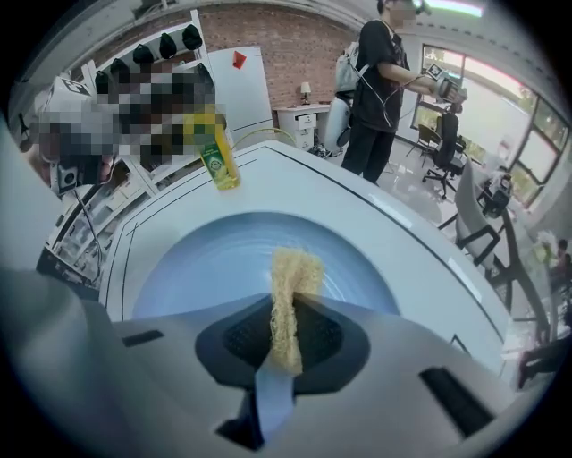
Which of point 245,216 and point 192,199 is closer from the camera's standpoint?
point 245,216

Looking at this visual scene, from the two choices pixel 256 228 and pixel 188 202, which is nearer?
pixel 256 228

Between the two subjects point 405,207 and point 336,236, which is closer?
point 336,236

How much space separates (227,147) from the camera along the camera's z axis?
0.205m

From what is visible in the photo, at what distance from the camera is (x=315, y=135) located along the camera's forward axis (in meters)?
2.135

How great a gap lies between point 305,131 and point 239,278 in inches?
85.44

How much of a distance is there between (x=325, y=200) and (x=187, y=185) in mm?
346

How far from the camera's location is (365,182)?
215 mm

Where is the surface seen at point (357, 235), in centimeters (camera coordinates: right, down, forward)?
(8.9, 1.1, 15.5)

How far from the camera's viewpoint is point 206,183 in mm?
288

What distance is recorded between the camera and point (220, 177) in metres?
0.231

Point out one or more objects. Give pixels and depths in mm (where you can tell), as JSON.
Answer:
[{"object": "bottle", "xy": [219, 159], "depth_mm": 205}, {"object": "person", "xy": [380, 84]}, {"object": "plate", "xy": [214, 259], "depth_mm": 148}]

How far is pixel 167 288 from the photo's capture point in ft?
0.405

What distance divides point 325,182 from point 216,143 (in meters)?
0.195

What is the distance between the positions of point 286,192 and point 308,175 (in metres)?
0.065

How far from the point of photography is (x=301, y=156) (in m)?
0.302

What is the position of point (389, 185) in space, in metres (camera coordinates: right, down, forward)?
(1.316, -0.520, 1.412)

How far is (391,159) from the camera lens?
1.803m
